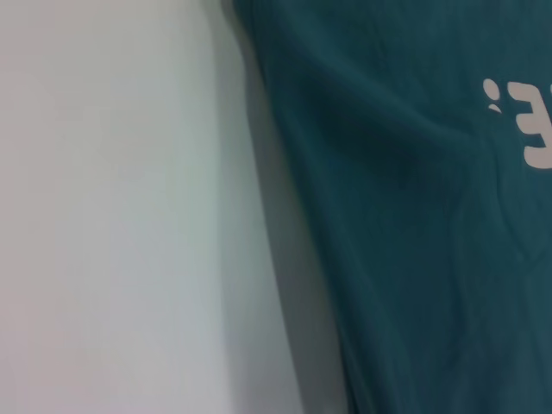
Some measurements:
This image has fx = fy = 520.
how about point column 153, row 347, is it farther than 14 cm from the camera
Write 1 for yes and 0 for no.
=> 1
how about point column 58, row 205, is it farther than 35 cm from the camera
Write 1 for yes and 0 for no.
=> 0
how about point column 249, row 310, is it farther than 9 cm from the camera
Write 1 for yes and 0 for no.
=> 1
how about point column 298, row 247, is it farther than 50 cm from the camera
Write 1 for yes and 0 for no.
=> 0
how about point column 444, row 347, is it farther than 9.4 cm from the camera
Write 1 for yes and 0 for no.
=> 1
how about point column 212, row 394, is it farther than 30 cm from the camera
Write 1 for yes and 0 for no.
=> 0
Would you say point column 34, row 14 lies more than 40 cm from where the camera is? Write 1 for yes and 0 for no.
=> 0
Distance of point column 212, row 394 relative to point column 249, row 310, in centimetres? Tell me briefly.
=> It's about 3.3 cm.
